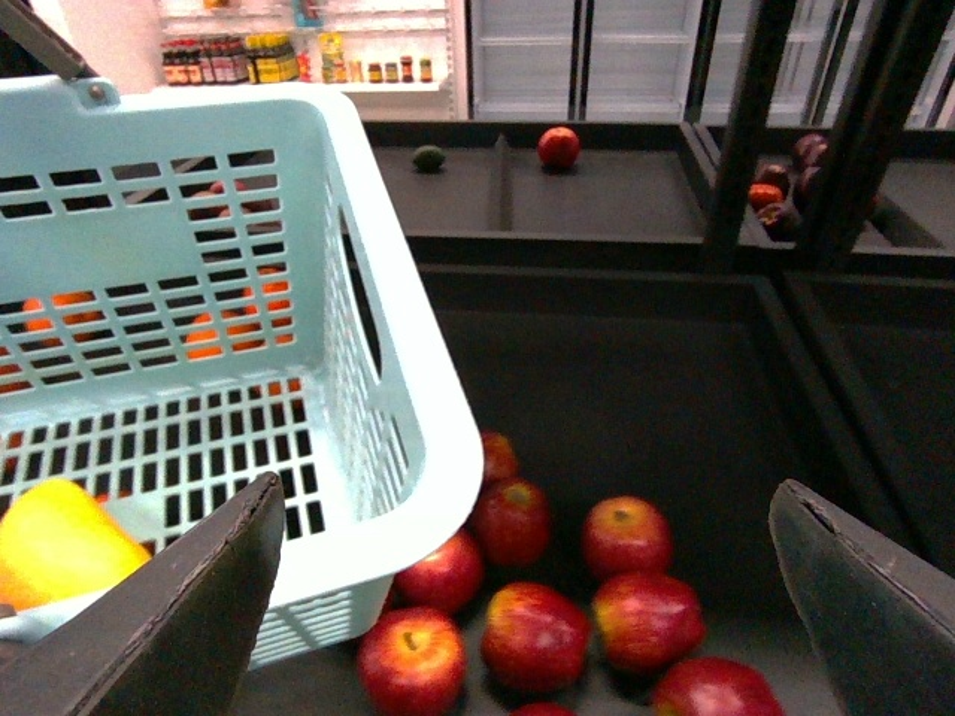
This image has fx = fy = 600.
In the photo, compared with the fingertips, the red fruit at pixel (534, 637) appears lower.
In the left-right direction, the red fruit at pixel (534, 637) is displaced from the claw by 0.031m to the right.
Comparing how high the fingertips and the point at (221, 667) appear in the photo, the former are higher.
